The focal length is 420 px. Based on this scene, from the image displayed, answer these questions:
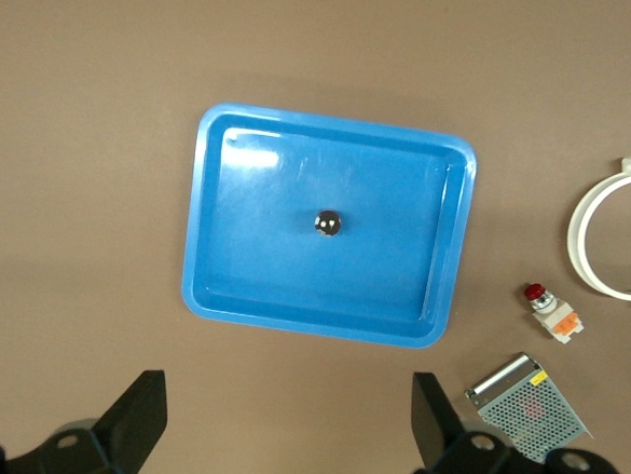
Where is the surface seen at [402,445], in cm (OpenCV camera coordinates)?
(12.1, 29.0, 57.8)

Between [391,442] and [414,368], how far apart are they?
0.11 metres

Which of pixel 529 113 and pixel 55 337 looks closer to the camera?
pixel 529 113

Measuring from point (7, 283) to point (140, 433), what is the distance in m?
0.55

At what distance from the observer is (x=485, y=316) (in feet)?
1.81

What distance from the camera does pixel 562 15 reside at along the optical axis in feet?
1.65

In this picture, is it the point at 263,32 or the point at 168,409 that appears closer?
the point at 263,32

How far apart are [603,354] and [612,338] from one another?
0.97 inches

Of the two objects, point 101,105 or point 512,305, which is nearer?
point 101,105

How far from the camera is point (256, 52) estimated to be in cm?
50.9

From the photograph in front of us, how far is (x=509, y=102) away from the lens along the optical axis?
1.694 feet

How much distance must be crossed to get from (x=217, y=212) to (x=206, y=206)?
0.02 m

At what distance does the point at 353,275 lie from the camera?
54.5 centimetres

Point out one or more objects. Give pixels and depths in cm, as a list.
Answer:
- blue tray (209, 287): 54.6 cm
- capacitor (329, 224): 48.4 cm

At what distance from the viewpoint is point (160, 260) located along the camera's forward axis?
543 millimetres

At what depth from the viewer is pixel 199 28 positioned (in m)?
0.51

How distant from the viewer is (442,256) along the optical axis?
1.711ft

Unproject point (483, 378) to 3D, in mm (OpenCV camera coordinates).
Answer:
(228, 192, 564)
